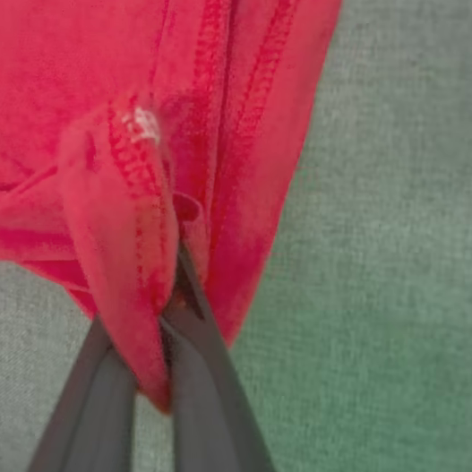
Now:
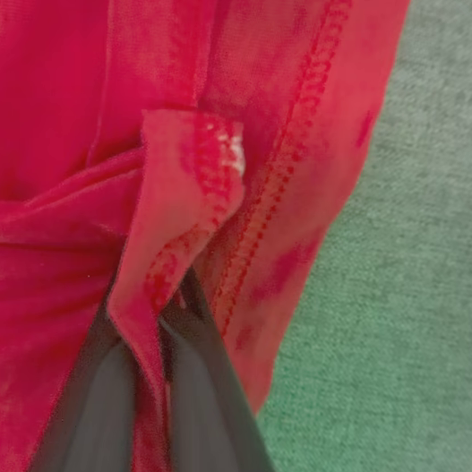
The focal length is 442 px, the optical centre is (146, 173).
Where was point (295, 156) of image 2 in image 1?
moved
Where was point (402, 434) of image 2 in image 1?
out of view
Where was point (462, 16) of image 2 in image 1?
out of view
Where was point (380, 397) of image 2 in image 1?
out of view
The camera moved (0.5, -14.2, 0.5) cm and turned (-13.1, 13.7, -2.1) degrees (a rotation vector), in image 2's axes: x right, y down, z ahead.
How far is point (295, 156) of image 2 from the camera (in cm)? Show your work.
In image 1: it moved, so can't triangulate
Depth by eye: about 8.3 cm
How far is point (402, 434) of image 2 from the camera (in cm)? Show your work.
In image 1: out of view, so can't triangulate
Depth by eye: about 10.0 cm
